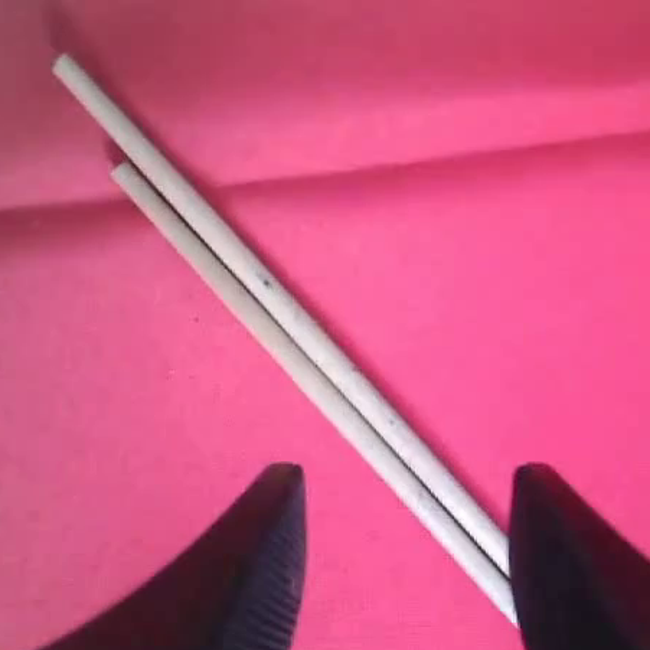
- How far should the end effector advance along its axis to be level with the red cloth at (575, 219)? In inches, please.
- 3.2 inches
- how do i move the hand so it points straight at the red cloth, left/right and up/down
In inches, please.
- 1.7 inches right / 1.3 inches up
